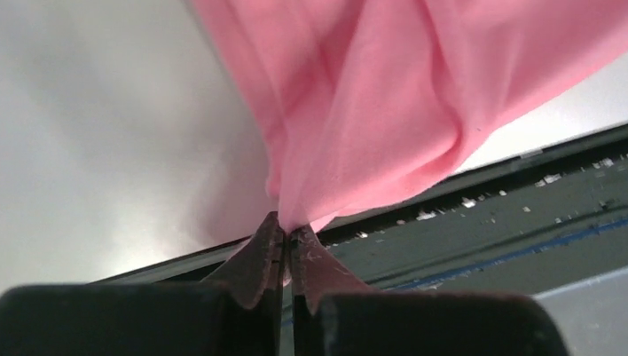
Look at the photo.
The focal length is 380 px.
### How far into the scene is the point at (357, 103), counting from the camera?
15.6 cm

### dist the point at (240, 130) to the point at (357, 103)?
5.3 cm

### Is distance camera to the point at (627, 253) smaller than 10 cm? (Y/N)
N

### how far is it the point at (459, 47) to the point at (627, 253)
25.0 cm

